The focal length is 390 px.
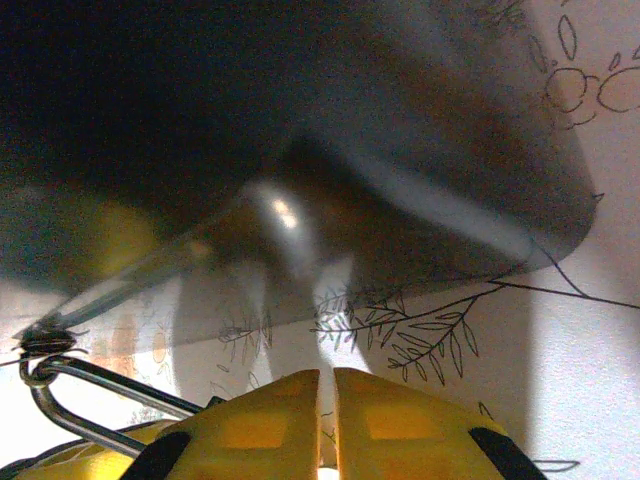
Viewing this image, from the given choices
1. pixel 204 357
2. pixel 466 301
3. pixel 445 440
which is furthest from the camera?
pixel 204 357

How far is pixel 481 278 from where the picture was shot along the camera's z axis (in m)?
0.081

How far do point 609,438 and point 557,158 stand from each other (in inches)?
1.92

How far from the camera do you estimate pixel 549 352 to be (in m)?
0.071

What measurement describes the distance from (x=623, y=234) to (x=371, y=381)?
5.4cm

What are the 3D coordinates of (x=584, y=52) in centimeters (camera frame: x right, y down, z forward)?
(5.0, -3.6, 7.3)

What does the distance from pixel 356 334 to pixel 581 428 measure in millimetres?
51

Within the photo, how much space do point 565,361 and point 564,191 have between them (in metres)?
0.031

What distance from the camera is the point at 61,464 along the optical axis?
11.5cm

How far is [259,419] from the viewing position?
7.1 centimetres

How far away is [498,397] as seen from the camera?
76 millimetres

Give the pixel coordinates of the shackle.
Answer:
[70, 405]

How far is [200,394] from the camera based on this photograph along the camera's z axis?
14.9 cm

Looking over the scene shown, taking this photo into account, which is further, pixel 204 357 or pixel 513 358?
pixel 204 357

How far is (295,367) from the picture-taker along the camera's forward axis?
11.6cm

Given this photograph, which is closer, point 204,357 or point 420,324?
point 420,324

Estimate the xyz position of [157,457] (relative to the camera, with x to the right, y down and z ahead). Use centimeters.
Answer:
(-2.4, 3.2, 5.7)

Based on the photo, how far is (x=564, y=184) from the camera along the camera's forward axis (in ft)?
0.232
